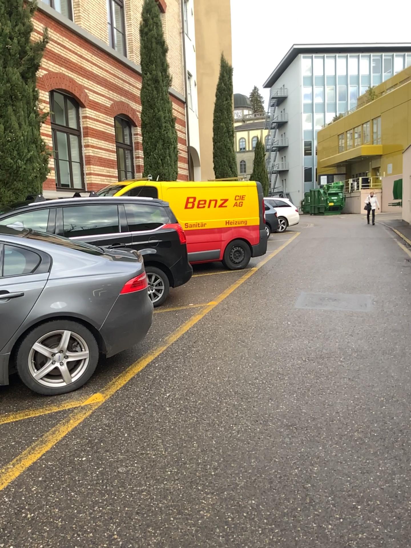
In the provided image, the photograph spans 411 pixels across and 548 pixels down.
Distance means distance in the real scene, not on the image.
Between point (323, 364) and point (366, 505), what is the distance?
1925 millimetres

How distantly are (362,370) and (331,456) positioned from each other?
142cm

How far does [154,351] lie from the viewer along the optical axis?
4668mm

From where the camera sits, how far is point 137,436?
9.90ft

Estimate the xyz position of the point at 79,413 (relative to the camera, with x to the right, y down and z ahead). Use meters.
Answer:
(-0.93, 1.08, 3.38)

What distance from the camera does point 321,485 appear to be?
2451mm

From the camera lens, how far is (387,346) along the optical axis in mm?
4453

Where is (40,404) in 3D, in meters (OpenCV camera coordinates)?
(-1.27, 1.06, 3.52)

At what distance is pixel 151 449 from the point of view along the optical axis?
2.86 meters

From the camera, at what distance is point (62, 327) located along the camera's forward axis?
3.68 meters

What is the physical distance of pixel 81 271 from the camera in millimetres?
3912

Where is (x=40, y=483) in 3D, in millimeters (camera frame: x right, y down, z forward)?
(-920, 1211, 2547)

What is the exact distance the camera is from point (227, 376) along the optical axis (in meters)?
3.98

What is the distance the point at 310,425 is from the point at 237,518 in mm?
1028

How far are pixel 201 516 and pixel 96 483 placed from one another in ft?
2.13

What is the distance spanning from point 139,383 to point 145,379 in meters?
0.10

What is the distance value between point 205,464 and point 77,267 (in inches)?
83.4

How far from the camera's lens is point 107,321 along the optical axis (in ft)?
12.7
